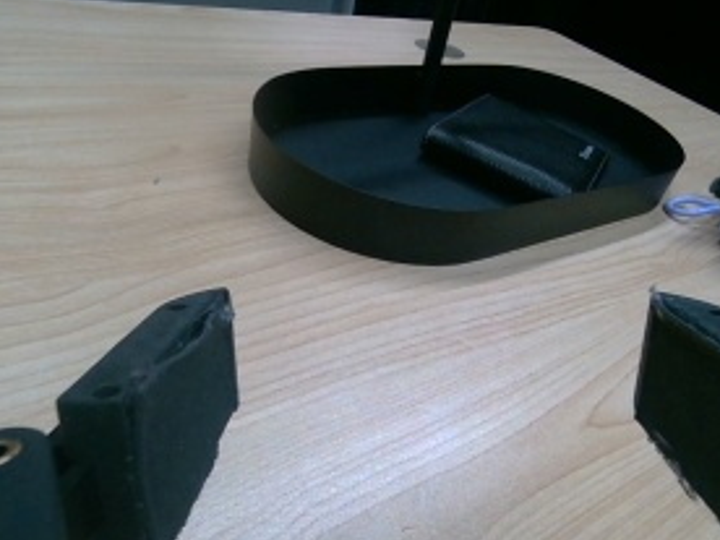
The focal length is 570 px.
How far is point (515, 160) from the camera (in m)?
0.319
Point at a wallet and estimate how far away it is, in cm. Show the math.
Position in the image: (496, 142)
Opposite edges: (439, 120), (595, 179)
Size in pixels = √((595 - 439)² + (179 - 120)²) = 167 px
Real size ≈ 9.9 cm
Depth = focal length × real size / size in pixels = 570 × 9.9 / 167 = 33.8 cm
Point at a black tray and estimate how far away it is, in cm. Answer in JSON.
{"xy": [324, 142], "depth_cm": 32.3}
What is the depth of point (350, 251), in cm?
25.4
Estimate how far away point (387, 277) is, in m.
0.245
